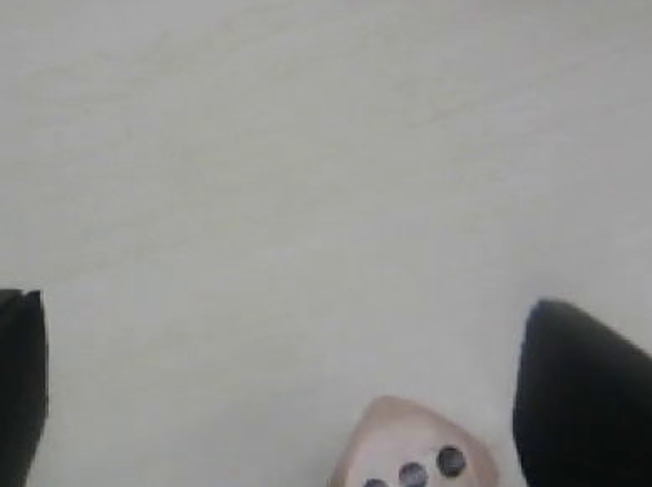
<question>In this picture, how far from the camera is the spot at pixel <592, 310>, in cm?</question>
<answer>~20.9 centimeters</answer>
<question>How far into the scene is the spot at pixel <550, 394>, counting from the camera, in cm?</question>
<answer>~11.0 centimeters</answer>
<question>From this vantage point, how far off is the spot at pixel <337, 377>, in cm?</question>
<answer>~20.7 centimeters</answer>
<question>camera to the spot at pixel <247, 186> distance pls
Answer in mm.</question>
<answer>~229 millimeters</answer>
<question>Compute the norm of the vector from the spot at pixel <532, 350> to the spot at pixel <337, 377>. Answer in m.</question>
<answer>~0.096 meters</answer>
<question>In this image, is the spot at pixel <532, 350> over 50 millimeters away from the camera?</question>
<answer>yes</answer>
